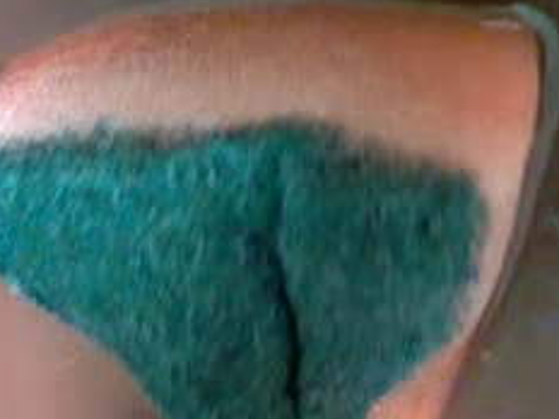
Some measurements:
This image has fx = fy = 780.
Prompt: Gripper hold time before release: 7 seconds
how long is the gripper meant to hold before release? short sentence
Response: It should hold for 7 seconds.

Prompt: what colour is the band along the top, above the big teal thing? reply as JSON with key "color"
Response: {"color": "orange fading to pale pink"}

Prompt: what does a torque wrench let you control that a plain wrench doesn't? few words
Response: how tightly a fastener is turned

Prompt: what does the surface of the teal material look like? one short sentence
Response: It looks fuzzy, with short fibres all over.

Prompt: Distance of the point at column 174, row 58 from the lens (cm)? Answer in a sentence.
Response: The camera is 7.9 cm from the point at column 174, row 58.

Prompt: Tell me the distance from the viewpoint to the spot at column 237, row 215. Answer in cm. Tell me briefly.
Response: 7.7 cm or so.

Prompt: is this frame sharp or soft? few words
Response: soft and somewhat blurry

